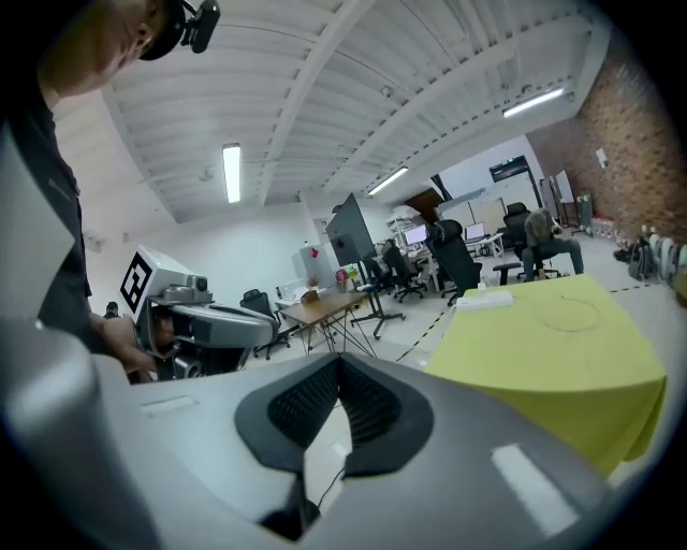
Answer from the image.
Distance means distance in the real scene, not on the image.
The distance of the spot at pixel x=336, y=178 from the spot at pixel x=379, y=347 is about 3.28 meters.
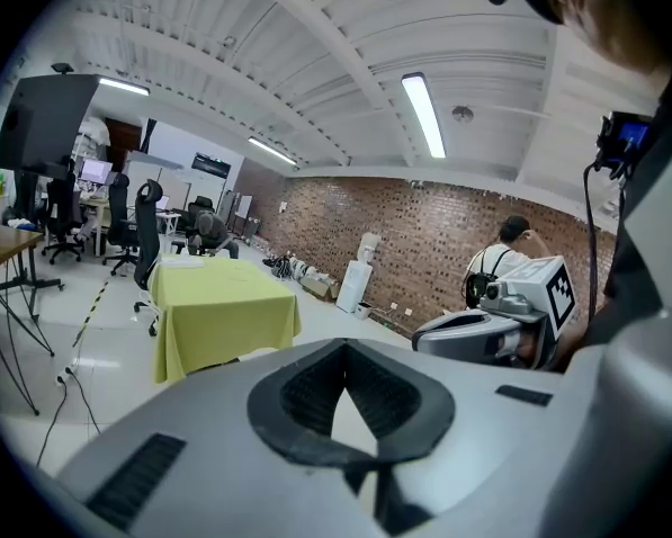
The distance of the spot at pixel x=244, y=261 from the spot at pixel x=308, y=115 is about 2.66 meters.
